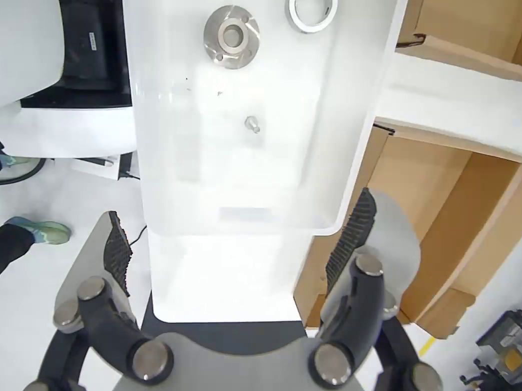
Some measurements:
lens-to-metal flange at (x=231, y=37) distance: 22.7 cm
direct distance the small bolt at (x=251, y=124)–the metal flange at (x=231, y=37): 9.2 cm
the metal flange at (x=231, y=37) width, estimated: 5.6 cm
